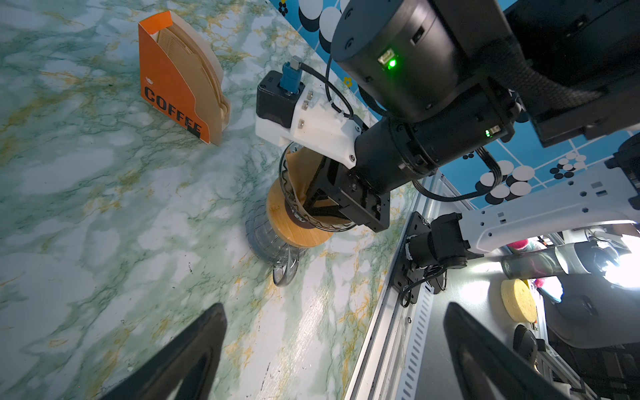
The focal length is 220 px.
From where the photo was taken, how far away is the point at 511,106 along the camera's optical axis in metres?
0.141

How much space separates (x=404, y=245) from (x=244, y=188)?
0.352m

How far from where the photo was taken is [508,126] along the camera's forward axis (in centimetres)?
13.9

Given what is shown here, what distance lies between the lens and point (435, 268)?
45.4 cm

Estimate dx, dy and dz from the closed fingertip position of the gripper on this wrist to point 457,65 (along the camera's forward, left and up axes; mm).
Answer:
(25, -66, 109)

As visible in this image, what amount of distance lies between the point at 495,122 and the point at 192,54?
37.0cm

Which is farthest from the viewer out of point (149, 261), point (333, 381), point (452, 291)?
point (452, 291)

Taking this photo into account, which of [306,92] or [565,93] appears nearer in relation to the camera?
[565,93]

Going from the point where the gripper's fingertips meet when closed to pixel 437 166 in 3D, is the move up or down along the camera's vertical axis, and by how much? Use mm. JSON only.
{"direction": "up", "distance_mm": 63}

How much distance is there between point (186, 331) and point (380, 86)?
13.2 centimetres

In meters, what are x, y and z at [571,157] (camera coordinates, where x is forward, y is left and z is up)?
(0.550, -0.581, 0.061)

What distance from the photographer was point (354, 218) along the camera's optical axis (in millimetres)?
199

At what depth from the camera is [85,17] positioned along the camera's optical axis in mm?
343

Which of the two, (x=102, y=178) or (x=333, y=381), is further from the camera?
(x=333, y=381)

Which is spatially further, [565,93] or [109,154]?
[109,154]

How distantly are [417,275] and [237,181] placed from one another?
0.400 meters

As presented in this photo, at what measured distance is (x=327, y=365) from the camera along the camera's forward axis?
1.091 feet

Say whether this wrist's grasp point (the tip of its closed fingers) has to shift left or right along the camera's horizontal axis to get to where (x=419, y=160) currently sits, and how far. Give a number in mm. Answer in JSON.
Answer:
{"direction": "right", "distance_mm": 65}

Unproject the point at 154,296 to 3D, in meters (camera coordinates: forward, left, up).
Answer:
(0.265, 0.212, -0.123)

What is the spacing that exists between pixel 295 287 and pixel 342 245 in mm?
117

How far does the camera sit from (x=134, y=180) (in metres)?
0.298

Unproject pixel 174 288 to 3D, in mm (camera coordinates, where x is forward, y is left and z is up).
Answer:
(277, 198, -120)

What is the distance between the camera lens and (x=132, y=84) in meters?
0.343

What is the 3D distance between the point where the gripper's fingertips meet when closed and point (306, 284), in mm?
290

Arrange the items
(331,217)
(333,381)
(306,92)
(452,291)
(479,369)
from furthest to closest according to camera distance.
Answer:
(452,291) → (333,381) → (331,217) → (306,92) → (479,369)

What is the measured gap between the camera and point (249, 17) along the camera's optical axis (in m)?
0.536

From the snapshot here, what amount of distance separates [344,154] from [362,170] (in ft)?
0.068
